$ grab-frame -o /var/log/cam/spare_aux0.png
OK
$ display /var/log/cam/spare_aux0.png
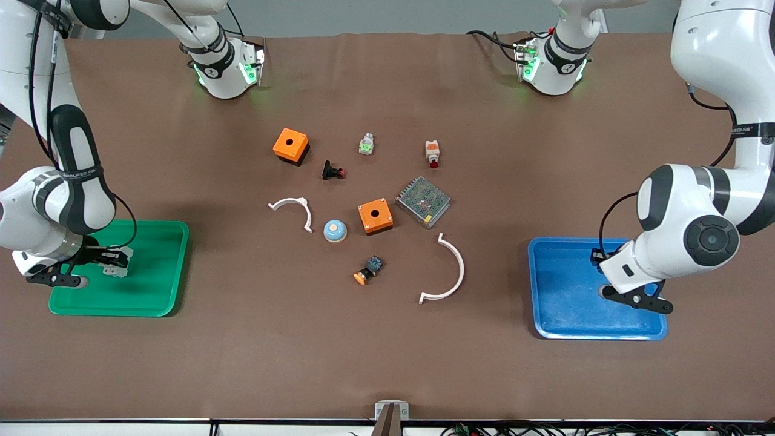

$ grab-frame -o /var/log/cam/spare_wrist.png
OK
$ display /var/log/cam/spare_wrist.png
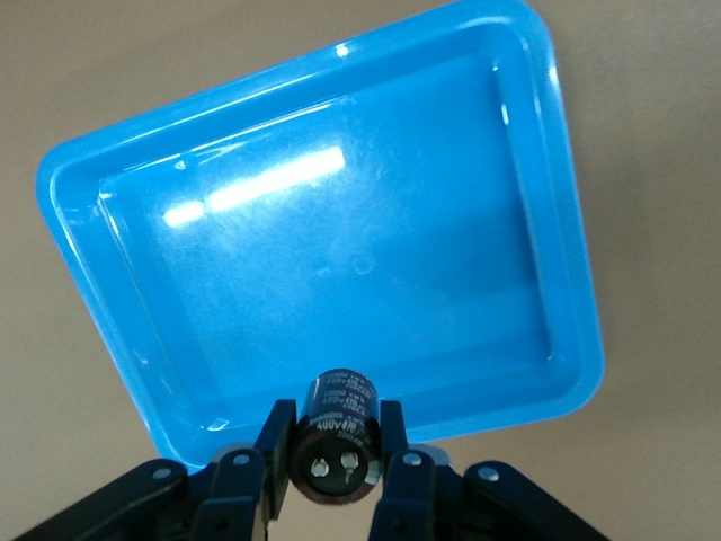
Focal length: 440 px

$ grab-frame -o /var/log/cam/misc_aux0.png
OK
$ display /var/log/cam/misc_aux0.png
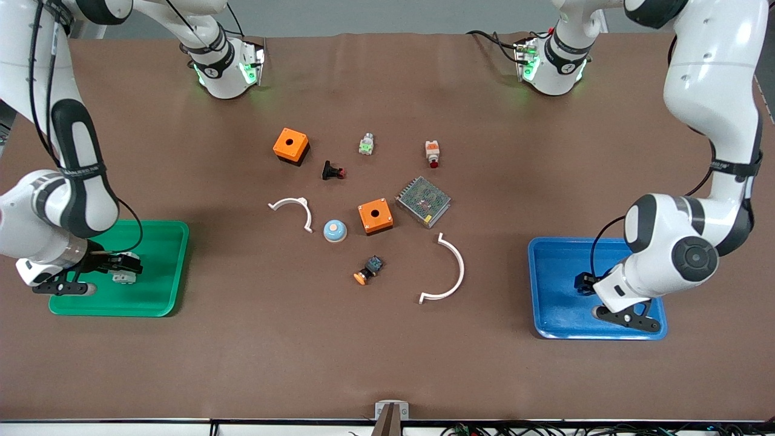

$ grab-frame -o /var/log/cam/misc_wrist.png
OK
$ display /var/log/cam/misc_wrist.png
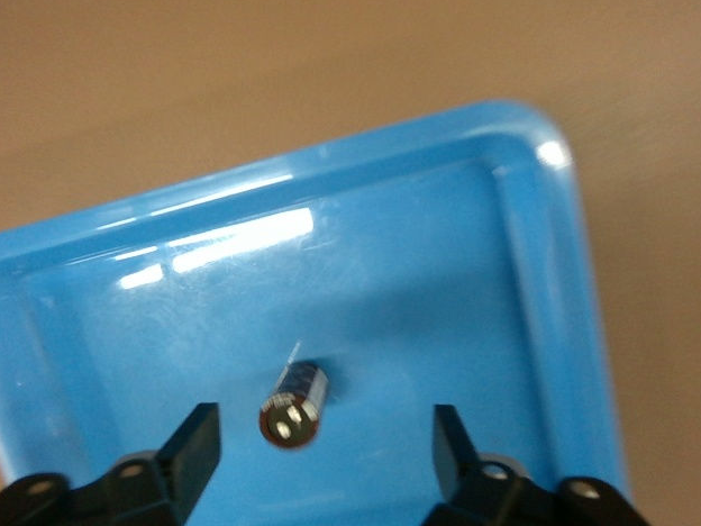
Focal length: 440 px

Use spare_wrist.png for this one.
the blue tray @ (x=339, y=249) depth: 305 millimetres
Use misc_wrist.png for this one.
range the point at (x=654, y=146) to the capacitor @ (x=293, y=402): 228 millimetres
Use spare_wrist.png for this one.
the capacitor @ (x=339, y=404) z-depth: 150 millimetres
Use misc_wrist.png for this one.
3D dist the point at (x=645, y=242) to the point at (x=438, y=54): 151 millimetres
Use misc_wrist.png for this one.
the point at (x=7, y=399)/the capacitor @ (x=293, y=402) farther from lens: the point at (x=7, y=399)
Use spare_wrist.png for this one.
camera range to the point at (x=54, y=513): 403 millimetres
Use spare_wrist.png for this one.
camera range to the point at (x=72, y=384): 360 millimetres
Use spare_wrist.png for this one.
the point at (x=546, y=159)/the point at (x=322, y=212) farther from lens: the point at (x=322, y=212)
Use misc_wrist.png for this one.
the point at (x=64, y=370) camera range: 261 millimetres
